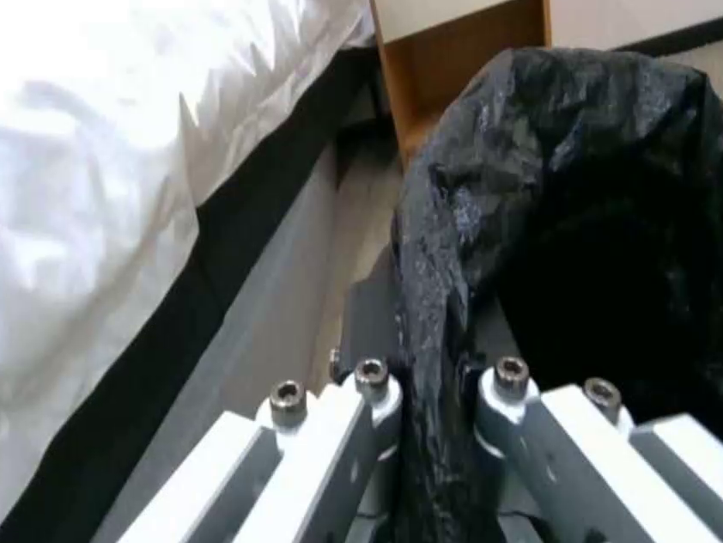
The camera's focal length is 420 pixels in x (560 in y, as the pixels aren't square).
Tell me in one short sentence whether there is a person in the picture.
No, there is no person in view.
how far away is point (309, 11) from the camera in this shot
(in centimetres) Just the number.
73.5
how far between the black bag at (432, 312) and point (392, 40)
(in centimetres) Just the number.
101.7
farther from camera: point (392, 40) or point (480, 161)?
point (392, 40)
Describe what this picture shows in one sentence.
Gripper jaws hold the edge of a black plastic bag lining an open bin, next to a bed with white bedding and a piece of wooden furniture.
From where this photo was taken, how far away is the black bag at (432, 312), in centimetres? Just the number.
9.9
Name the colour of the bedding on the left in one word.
White
